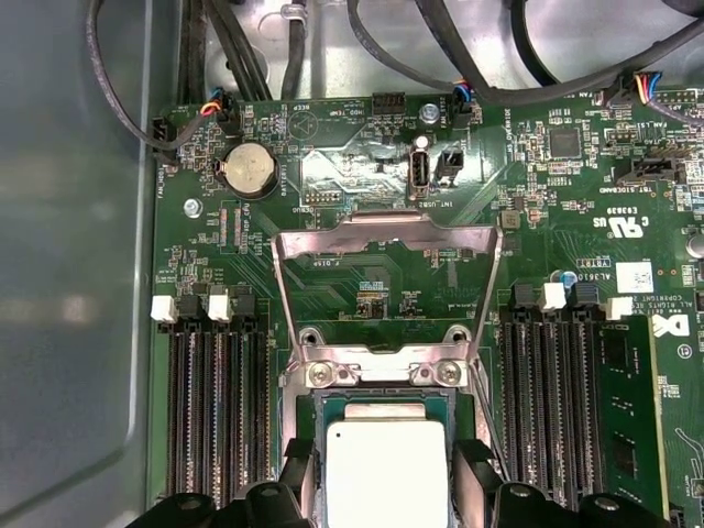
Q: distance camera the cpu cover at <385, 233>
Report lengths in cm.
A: It's 11.4 cm away.
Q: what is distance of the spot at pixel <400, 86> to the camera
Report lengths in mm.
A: 188 mm.
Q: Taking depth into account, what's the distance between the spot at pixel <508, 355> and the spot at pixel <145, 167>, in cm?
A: Approximately 15.7 cm.
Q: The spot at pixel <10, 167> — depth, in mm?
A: 109 mm.
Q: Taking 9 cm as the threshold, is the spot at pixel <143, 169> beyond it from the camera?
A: Yes
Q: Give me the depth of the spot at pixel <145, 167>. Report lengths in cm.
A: Roughly 17.1 cm from the viewpoint.
